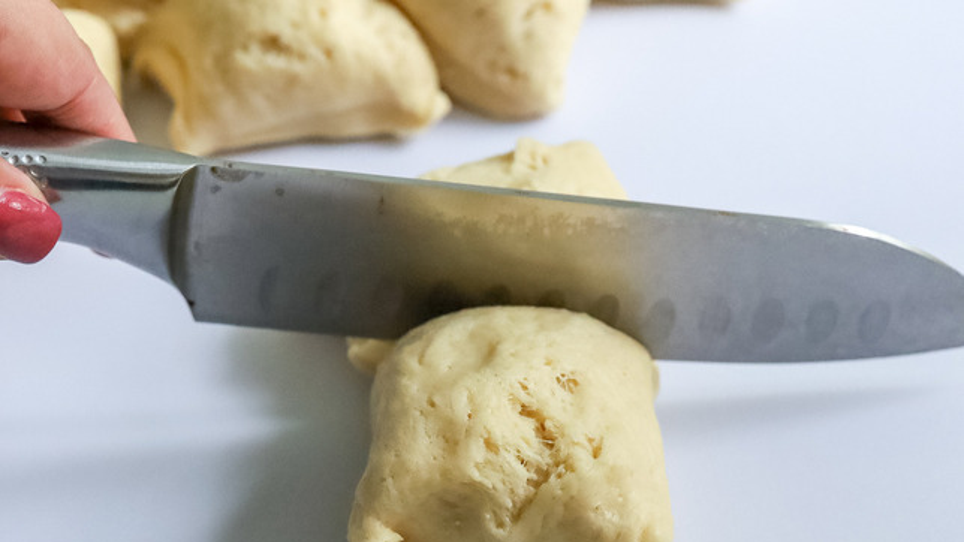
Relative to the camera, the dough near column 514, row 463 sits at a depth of 0.31m.
